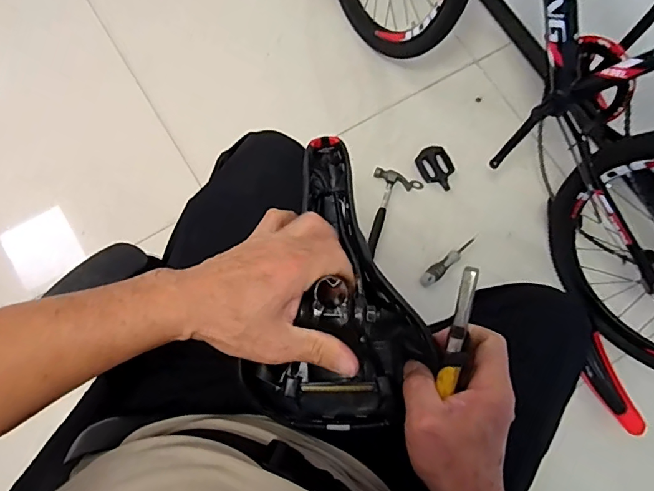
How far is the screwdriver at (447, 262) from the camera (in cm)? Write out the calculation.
Edges: (423, 287), (474, 236)
True size across the line of sight: about 16.9 cm
Size in pixels = sqrt((474 - 423)^2 + (287 - 236)^2) = 72 px
Focal length: about 470 px
Distance = focal length * true size / size in pixels = 470 * 16.9 / 72 = 110.3 cm
